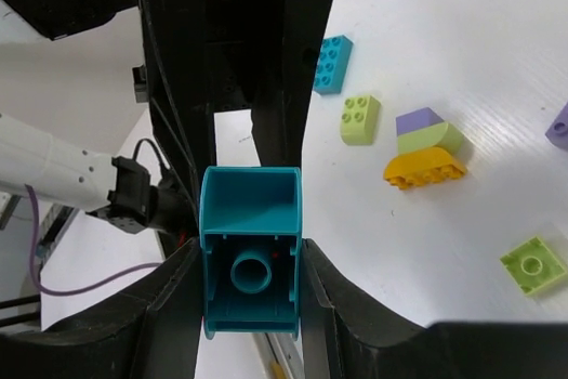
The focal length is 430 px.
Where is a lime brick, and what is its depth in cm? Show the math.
Position in the image: (359, 117)
Opposite edges: (354, 145), (363, 95)
Span in the image = √((363 − 354)² + (145 − 95)²) = 51 px
True span ≈ 5.2 cm
Distance = focal length × true span / span in the image = 430 × 5.2 / 51 = 43.8 cm
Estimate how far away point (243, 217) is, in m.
0.135
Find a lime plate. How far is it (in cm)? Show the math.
Position in the image: (532, 263)
Opposite edges: (521, 243), (549, 287)
Span in the image = √((549 − 521)² + (287 − 243)²) = 52 px
True span ≈ 3.4 cm
Distance = focal length × true span / span in the image = 430 × 3.4 / 52 = 28.1 cm
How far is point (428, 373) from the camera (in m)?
0.035
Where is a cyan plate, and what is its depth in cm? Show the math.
Position in the image: (333, 63)
Opposite edges: (326, 94), (339, 35)
Span in the image = √((339 − 326)² + (94 − 35)²) = 60 px
True span ≈ 6.8 cm
Distance = focal length × true span / span in the image = 430 × 6.8 / 60 = 48.7 cm
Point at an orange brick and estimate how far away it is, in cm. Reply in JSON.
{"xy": [424, 167], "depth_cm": 35.8}
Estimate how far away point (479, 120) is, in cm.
36.5
